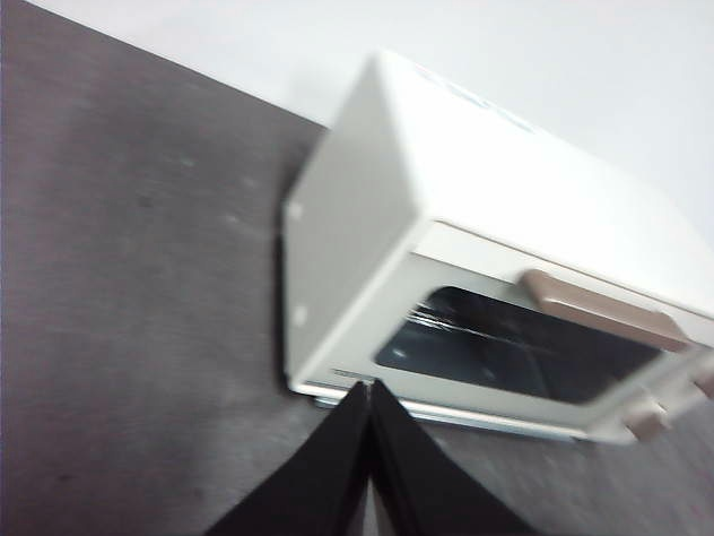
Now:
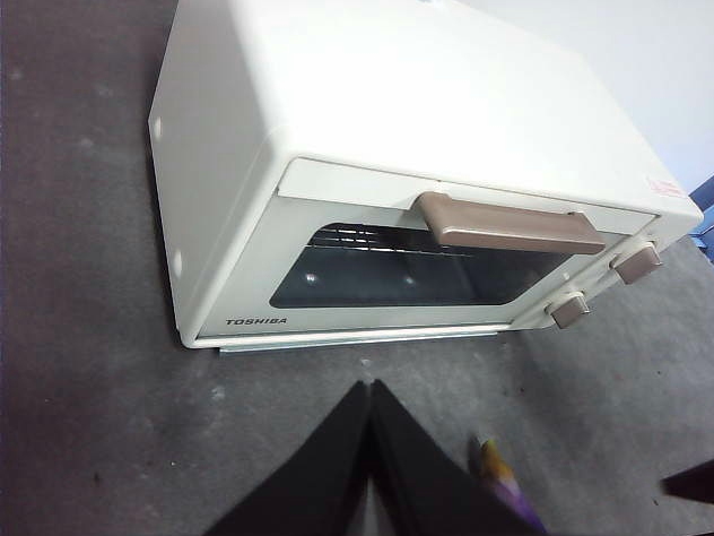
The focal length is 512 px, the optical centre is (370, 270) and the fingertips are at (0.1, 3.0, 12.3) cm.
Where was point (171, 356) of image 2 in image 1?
[274, 400]
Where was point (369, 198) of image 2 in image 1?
[484, 267]
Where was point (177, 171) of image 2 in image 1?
[311, 241]
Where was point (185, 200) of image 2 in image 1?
[316, 263]
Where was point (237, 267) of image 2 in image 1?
[360, 315]
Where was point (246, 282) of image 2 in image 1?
[362, 332]
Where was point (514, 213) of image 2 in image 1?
[608, 301]
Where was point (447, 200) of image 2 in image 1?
[551, 279]
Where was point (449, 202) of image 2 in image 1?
[551, 280]
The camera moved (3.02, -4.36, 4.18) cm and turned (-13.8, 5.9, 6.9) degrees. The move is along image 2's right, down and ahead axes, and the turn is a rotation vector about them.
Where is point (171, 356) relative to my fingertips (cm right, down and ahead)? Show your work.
Same point in image 1: (274, 400)
Lens distortion: small
Corrected for the turn = (274, 400) rotated by (13.8, -5.9, -6.9) degrees = (231, 289)
Disparity in y = 289 − 356 = -67 px
Pixels from centre = 289 − 270 = 19 px
Depth = (focal length × move down − pixels from centre × move ahead) / disparity = (512 × (-4.36) − 19 × 4.18) / (-67) = (-2232.32 − 79.42) / (-67) = -2311.74 / (-67) = 34.5 cm
Right of the camera = (x − centre x) × depth / focal length = (171 − 370) × 34.5 / 512 = -13.4 cm
Down from the camera = (y − centre y) × depth / focal length = (356 − 270) × 34.5 / 512 = 5.8 cm
From the fingertips = (right, down, depth) − fingertips = (-13.4, 5.8, 34.5) − (0.1, 3.0, 12.3) = (-13.5, 2.8, 22.2) cm
If I closed now, would that point be between the fingertips? no
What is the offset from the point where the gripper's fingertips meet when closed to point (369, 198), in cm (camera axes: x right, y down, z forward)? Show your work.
Same point in image 1: (484, 267)
Lens distortion: small
Corrected for the turn = (484, 267) rotated by (13.8, -5.9, -6.9) degrees = (424, 131)
Disparity in y = 131 − 198 = -67 px
Pixels from centre = 131 − 270 = -139 px
Depth = (focal length × move down − pixels from centre × move ahead) / disparity = (512 × (-4.36) − (-139) × 4.18) / (-67) = (-2232.32 − (-581.02)) / (-67) = -1651.3 / (-67) = 24.6 cm
Right of the camera = (x − centre x) × depth / focal length = (369 − 370) × 24.6 / 512 = 0.0 cm
Down from the camera = (y − centre y) × depth / focal length = (198 − 270) × 24.6 / 512 = -3.5 cm
From the fingertips = (right, down, depth) − fingertips = (0.0, -3.5, 24.6) − (0.1, 3.0, 12.3) = (-0.1, -6.5, 12.3) cm
If I closed now, would that point be between the fingertips? no
